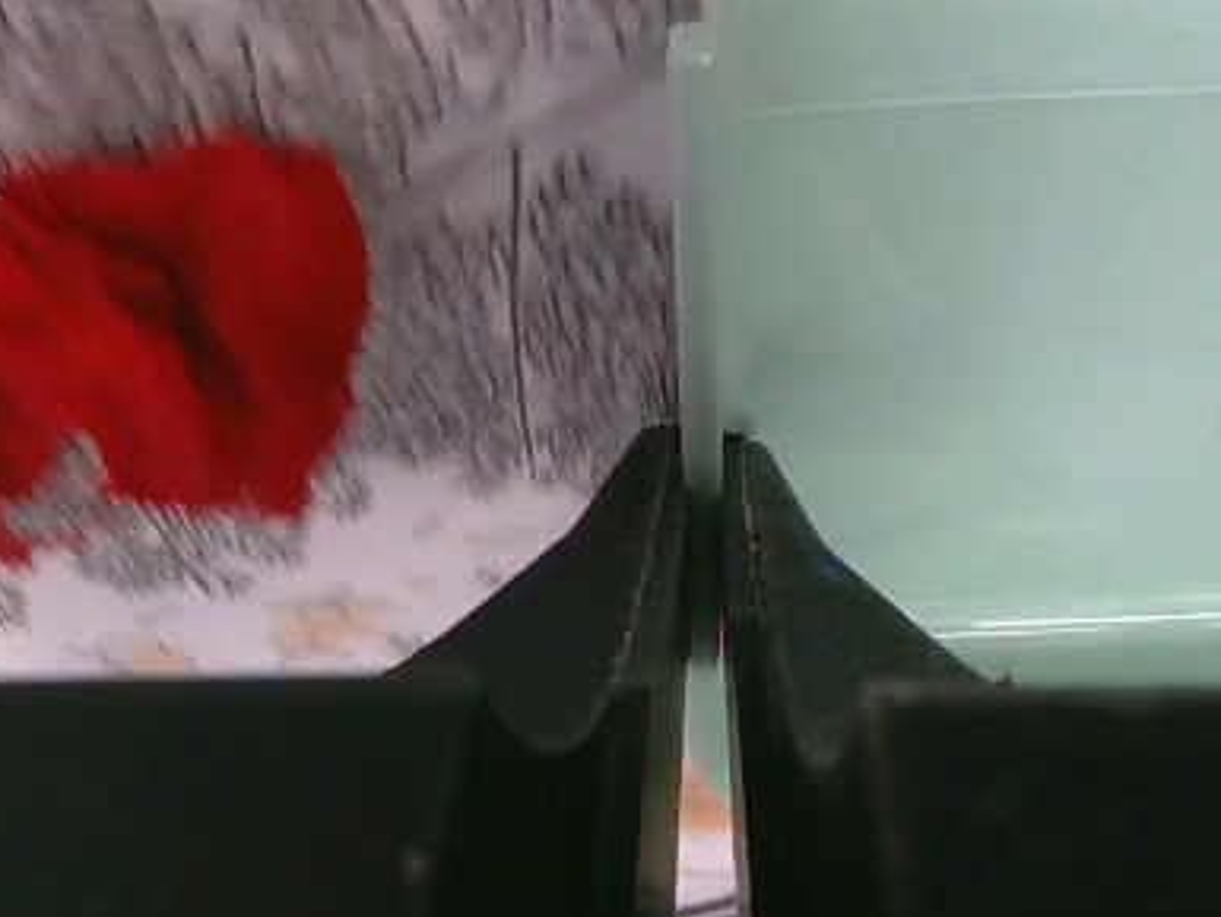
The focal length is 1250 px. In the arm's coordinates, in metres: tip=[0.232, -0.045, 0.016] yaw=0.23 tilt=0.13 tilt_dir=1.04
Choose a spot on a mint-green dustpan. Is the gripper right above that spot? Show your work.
Mint-green dustpan: pixel (1203, 303)
Where the gripper would land: (703, 436)
Error right in the picture: about 0.057 m
Error up in the picture: about 0.021 m
Picture right, in the arm's axes = (cos(yaw), sin(yaw)) = (cos(0.23), sin(0.23)) = (0.974, 0.228)
Picture up, in the arm's axes = (-sin(yaw), cos(yaw)) = (-0.228, 0.974)
Move = error right * picture right + error up * picture up = 0.057 * (0.974, 0.228) + 0.021 * (-0.228, 0.974) = (0.051, 0.033) m
New position = tip + move = (0.232, -0.045) + (0.051, 0.033) = (0.283, -0.012) m
Length of the move = sqrt(0.051^2 + 0.033^2) = 0.061 m
Lined up (within 0.02 m)? 0.061 >= 0.02, so no
